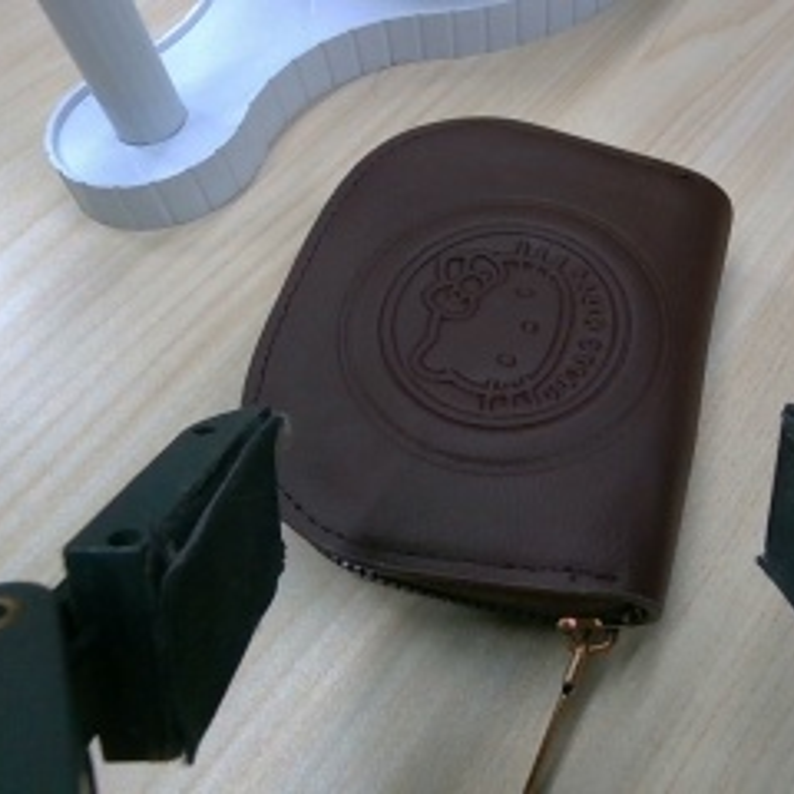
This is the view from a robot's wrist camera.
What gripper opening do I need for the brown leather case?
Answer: 0.086 m.
